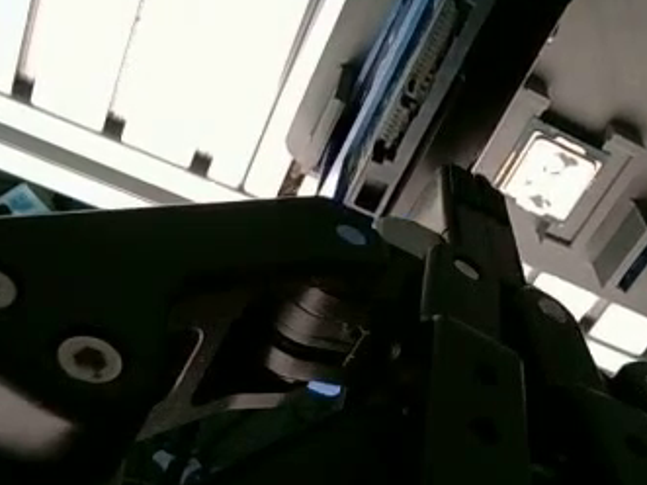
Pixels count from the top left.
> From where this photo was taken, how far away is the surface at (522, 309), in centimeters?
11.9 centimeters.
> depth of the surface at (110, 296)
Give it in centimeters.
8.5 centimeters from the camera.
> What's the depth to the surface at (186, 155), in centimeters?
Estimated at 35.1 centimeters.
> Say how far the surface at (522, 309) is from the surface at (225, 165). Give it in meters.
That's roughly 0.247 meters.
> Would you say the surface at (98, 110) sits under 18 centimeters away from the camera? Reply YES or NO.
NO.
